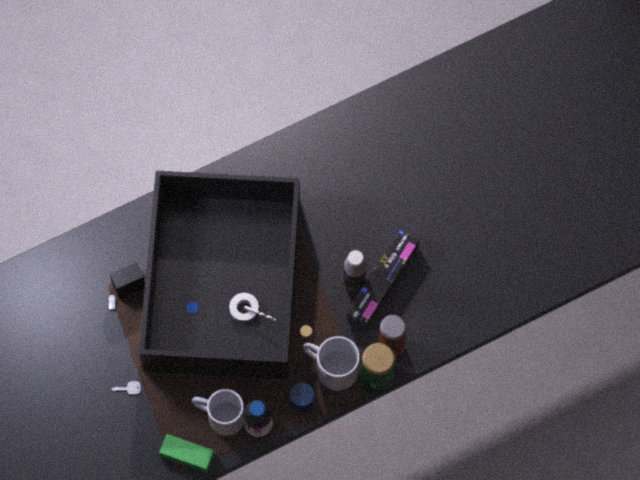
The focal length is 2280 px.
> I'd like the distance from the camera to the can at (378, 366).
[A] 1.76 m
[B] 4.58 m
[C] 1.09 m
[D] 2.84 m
[B] 4.58 m
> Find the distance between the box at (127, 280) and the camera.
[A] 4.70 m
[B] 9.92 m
[A] 4.70 m
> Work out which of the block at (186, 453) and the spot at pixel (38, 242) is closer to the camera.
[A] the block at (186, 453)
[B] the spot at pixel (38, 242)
[A] the block at (186, 453)
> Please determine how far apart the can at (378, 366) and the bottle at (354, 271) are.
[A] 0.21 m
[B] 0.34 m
[A] 0.21 m
